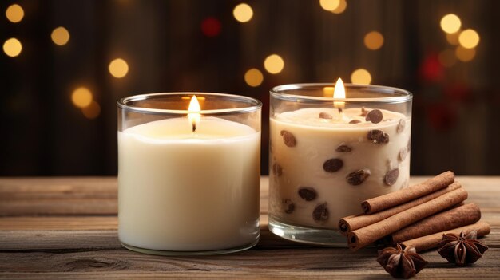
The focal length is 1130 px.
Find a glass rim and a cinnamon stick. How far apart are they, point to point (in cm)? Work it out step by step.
Glass rim: pixel (161, 111), depth ≈ 60.5 cm
Cinnamon stick: pixel (388, 212), depth ≈ 63.6 cm
Offset in the image plane ≈ 13.8 cm
Depth offset = 63.6 - 60.5 = 3.1 cm
Distance = sqrt(offset in the image plane^2 + depth offset^2) = sqrt(13.8^2 + 3.1^2) = 14.1 cm
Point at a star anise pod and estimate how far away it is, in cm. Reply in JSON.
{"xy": [462, 248], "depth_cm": 60.5}
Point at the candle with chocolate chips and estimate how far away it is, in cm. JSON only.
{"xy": [333, 155], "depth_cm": 62.9}
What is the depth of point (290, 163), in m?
0.644
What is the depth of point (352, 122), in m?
0.629
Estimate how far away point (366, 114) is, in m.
0.638
